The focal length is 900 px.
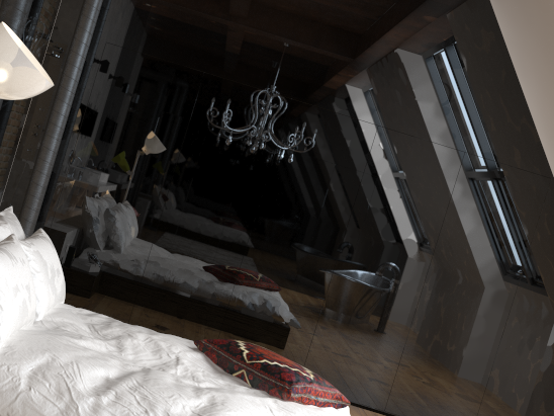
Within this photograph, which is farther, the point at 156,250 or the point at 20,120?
the point at 156,250

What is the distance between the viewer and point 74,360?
3.60m

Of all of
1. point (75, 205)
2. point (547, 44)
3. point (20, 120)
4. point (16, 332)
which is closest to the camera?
point (16, 332)

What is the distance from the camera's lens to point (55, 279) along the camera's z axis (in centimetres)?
448

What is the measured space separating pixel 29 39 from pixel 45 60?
4.59 ft

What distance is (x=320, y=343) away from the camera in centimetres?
662

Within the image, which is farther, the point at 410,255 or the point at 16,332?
the point at 410,255

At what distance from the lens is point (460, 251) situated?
6.67 meters

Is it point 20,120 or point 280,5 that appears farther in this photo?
point 280,5

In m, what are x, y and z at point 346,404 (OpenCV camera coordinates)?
(0.33, 0.95, 4.41)

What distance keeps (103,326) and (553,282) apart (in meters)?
3.63

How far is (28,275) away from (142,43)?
297cm

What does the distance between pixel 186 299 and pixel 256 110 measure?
1.46 meters

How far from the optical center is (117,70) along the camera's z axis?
644 centimetres

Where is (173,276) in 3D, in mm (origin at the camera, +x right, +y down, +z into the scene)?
(-759, 502, 6523)

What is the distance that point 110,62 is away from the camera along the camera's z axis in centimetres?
643

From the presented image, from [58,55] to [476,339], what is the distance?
3.69 meters

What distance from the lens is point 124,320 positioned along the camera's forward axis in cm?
651

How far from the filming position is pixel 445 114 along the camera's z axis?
6.62 m

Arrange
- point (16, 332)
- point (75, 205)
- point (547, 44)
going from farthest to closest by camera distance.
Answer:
1. point (75, 205)
2. point (547, 44)
3. point (16, 332)

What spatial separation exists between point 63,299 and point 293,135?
238 centimetres

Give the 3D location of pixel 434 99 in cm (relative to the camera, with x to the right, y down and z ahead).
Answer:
(114, -79, 661)

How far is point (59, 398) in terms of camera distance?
3.33 meters
